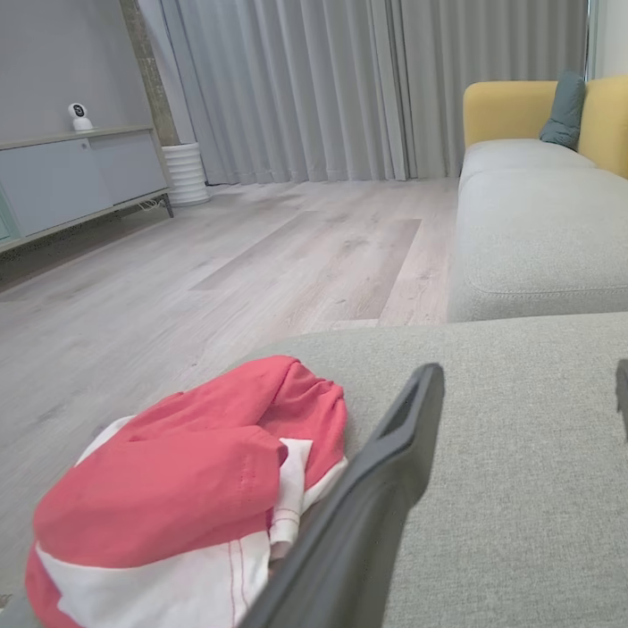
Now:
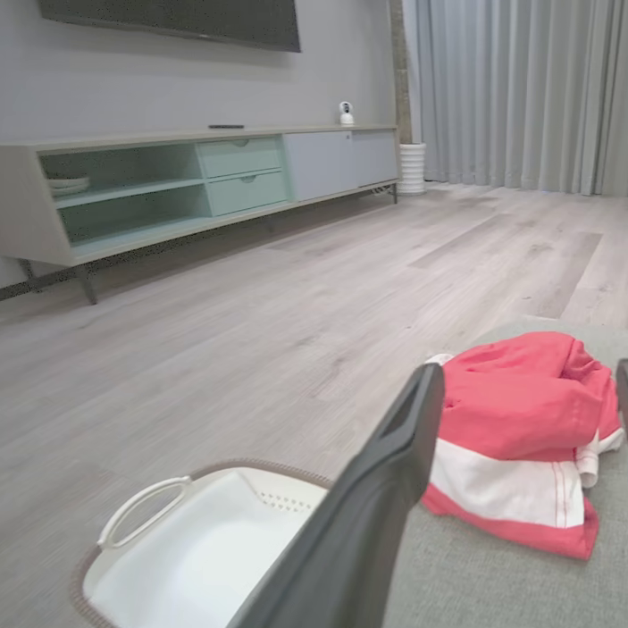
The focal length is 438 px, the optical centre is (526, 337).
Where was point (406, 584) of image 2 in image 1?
out of view
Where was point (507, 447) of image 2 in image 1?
[146, 547]
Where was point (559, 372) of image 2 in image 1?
[261, 411]
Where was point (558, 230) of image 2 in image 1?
[373, 220]
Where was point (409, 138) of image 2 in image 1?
[174, 137]
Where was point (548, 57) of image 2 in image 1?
[327, 35]
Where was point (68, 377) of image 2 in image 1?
out of view
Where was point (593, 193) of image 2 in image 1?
[409, 177]
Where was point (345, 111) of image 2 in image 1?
[78, 114]
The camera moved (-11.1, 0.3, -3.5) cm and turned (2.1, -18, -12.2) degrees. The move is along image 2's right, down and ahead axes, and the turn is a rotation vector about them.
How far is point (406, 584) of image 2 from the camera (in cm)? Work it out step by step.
Match in image 1: out of view, so can't triangulate
Depth by eye ≈ 24.0 cm
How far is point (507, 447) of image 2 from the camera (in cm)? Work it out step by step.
Match in image 1: (146, 547)
Lens distortion: too large to triangulate
Depth by eye ≈ 26.9 cm
